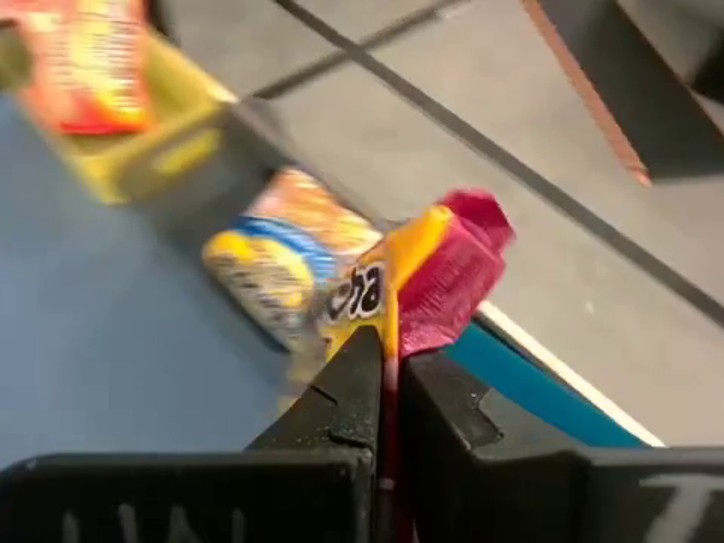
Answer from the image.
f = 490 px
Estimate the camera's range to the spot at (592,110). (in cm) The camera is 187.1 cm from the spot at (592,110).
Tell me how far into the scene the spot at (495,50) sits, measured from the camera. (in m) 2.016 m, roughly.
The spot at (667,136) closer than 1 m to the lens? No.
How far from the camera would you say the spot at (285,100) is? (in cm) 171.4 cm, roughly.
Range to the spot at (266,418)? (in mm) Roughly 330 mm from the viewpoint.
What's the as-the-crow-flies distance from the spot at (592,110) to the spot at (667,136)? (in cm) roughly 28.6 cm
